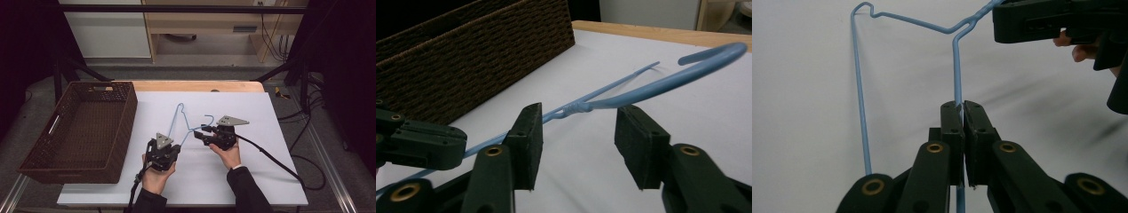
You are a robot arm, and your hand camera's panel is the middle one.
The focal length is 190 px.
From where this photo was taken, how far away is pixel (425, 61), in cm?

26.9cm

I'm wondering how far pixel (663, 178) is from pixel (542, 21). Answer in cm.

34.7cm

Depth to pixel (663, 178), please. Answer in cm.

7.2cm

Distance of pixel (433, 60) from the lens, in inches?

10.8in

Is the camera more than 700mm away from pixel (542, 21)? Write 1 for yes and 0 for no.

0

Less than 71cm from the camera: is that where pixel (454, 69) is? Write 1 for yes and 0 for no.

1

